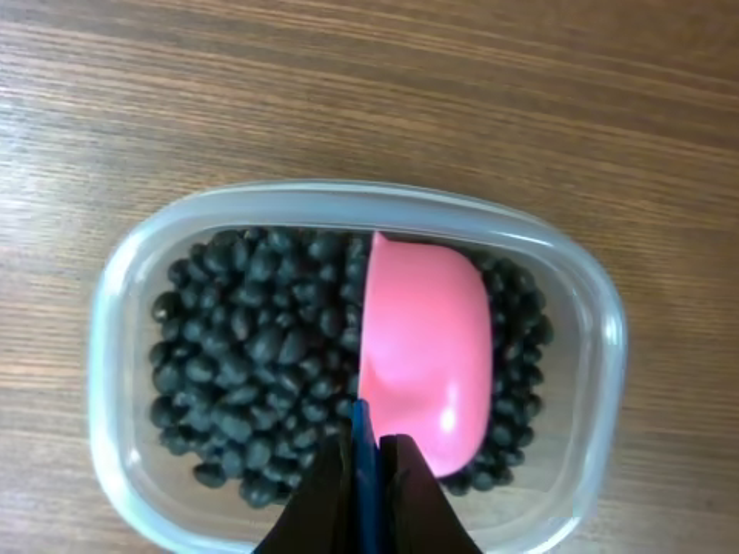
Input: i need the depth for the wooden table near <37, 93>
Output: 198 mm
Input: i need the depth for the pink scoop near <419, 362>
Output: 146 mm
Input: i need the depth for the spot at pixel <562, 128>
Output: 212 mm
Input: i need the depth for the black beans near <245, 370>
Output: 155 mm
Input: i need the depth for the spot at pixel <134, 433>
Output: 156 mm
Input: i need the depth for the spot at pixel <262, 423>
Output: 160 mm
